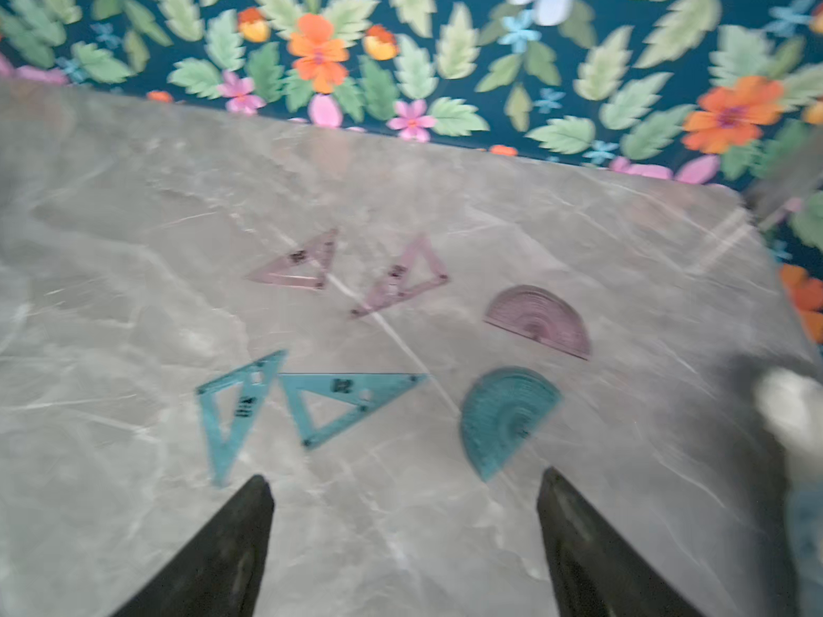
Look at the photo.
### How much farther forward along the approach axis is the teal protractor at x=511, y=399 than the fingertips, in inches?
6.7 inches

### Would the gripper have to move left or right to meet the pink ruler at x=315, y=252?
left

### In the left-right direction, how far is the teal triangular ruler at x=255, y=374 from the fingers, in inches?
4.8 inches to the left

### left/right distance from the fingertips to the teal protractor at x=511, y=399
Report lengths in inches.
3.8 inches to the right

### Quick one: depth of the teal triangular ruler at x=255, y=374, in inches?
11.9 inches

### Give the depth of the pink ruler at x=315, y=252 relative to the camera. Report lengths in inches.
14.7 inches

